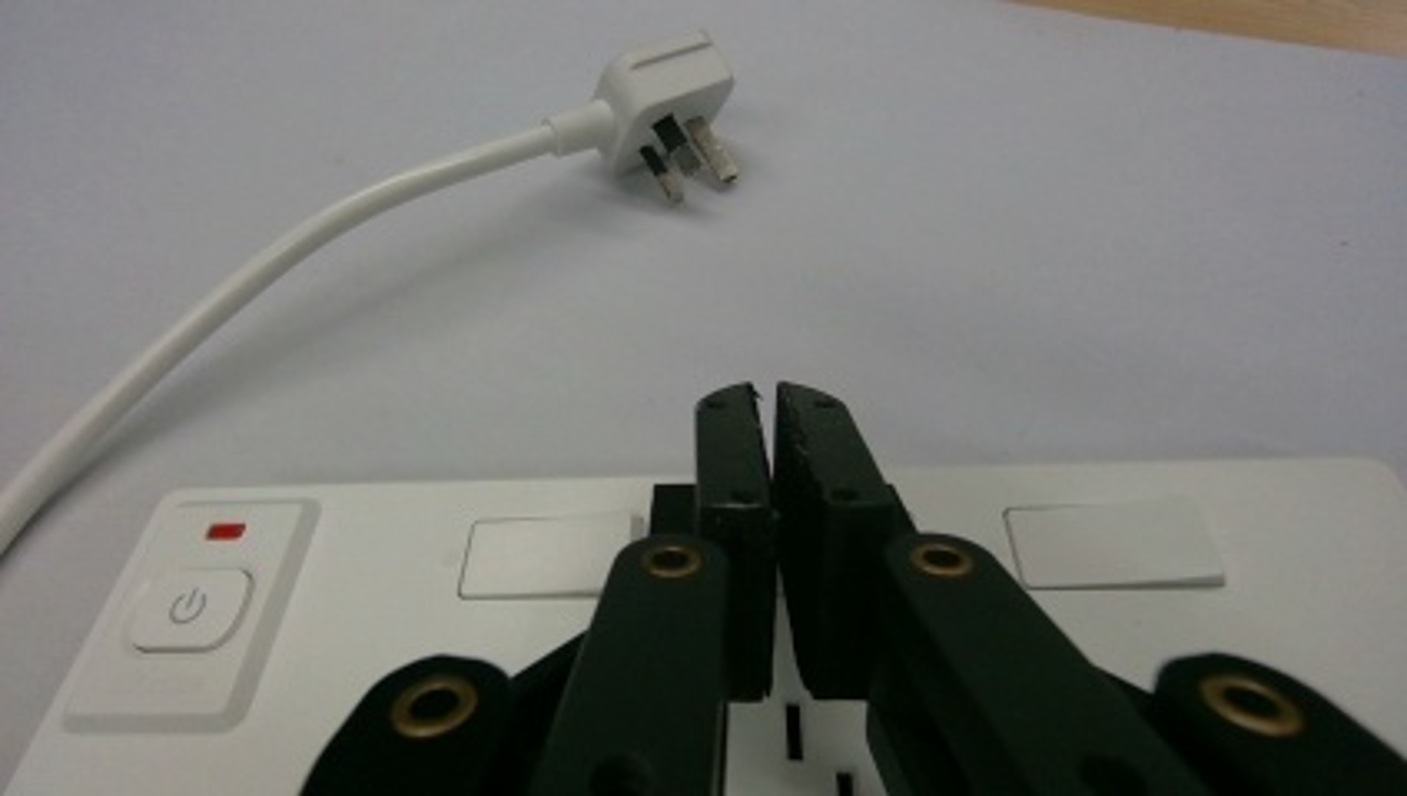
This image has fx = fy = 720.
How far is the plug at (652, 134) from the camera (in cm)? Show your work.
Physical span: about 4.0 cm
Edge pixels: (625, 53), (674, 201)
Apparent span = sqrt((674 - 625)^2 + (201 - 53)^2) = 156 px
Depth = focal length * physical span / apparent span = 720 * 4.0 / 156 = 18.5 cm
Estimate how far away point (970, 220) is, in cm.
19.3
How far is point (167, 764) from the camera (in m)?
0.103
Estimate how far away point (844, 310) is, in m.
0.177
